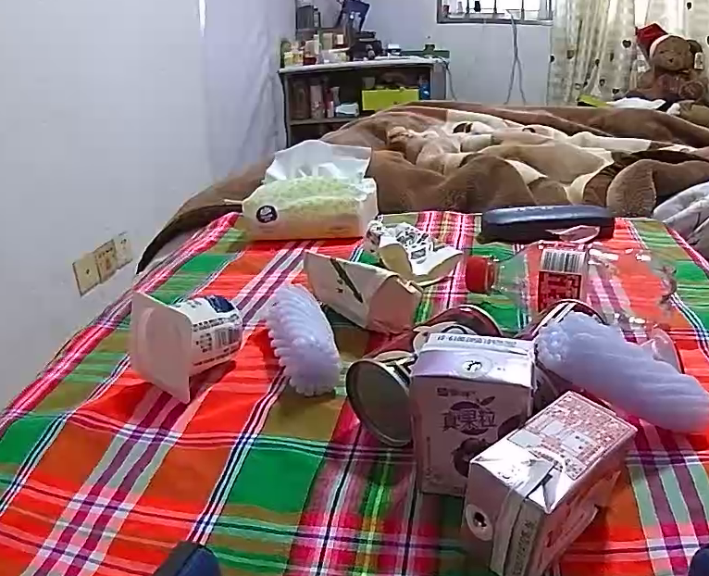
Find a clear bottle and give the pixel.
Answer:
[562, 269]

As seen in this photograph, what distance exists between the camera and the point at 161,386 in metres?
0.364

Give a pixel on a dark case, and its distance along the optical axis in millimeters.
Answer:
(544,222), 565 millimeters

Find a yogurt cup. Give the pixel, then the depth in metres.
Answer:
[186, 340], 0.338 metres

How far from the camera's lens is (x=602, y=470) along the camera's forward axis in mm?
201

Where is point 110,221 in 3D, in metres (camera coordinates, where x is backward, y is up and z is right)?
(-1.508, 0.205, -0.694)

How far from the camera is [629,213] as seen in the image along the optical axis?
72.4 cm

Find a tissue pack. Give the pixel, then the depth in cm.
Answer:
(306, 205), 61.2 cm

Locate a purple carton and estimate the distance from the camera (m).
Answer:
(469, 413), 0.229 m

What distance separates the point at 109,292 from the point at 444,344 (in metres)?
1.466

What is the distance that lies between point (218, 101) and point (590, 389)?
2.062 m

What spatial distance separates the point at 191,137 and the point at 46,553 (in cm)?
182.8

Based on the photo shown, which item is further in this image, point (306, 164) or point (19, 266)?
point (19, 266)

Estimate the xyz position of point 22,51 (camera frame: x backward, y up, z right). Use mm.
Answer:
(-1107, 585, -806)

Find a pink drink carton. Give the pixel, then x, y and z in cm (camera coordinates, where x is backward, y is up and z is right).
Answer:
[544,488], at (-18.1, -6.9, 6.5)

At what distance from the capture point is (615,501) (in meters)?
0.234

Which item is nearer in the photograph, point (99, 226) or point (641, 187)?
point (641, 187)

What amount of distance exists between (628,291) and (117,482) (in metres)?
0.413

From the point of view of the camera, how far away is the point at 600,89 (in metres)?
2.540

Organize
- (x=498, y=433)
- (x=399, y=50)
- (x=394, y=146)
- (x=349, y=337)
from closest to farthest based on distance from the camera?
(x=498, y=433) → (x=349, y=337) → (x=394, y=146) → (x=399, y=50)

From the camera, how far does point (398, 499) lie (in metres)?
0.255

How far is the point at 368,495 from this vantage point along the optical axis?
0.258 meters

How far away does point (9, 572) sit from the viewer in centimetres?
22.2
